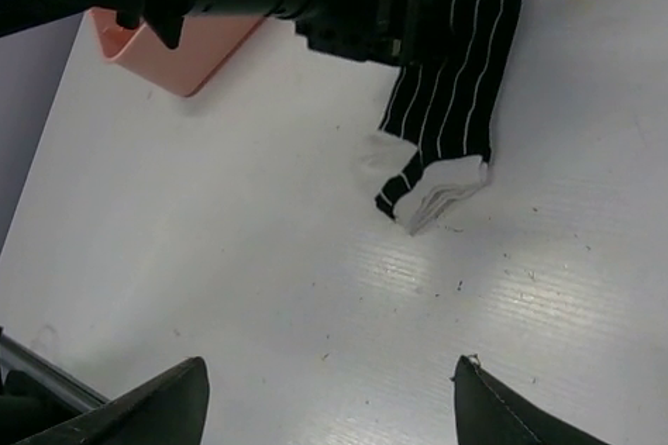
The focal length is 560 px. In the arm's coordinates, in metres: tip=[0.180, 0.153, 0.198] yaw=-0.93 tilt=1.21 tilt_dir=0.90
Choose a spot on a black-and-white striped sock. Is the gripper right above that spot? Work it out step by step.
Black-and-white striped sock: pixel (441, 100)
Going straight down, the gripper lands at: (543, 411)
Gap right in the picture ≈ -0.047 m
Gap up in the picture ≈ 0.207 m
Picture right, in the arm's axes = (cos(yaw), sin(yaw)) = (cos(-0.93), sin(-0.93)) = (0.598, -0.802)
Picture up, in the arm's axes = (-sin(yaw), cos(yaw)) = (0.802, 0.598)
Move = gap right · picture right + gap up · picture up = -0.047 · (0.598, -0.802) + 0.207 · (0.802, 0.598) = (0.138, 0.161) m
New position = tip + move = (0.180, 0.153) + (0.138, 0.161) = (0.318, 0.314) m
Length of the move = √(0.138² + 0.161²) = 0.212 m
Lined up (within 0.02 m)? 0.212 ≥ 0.02, so no
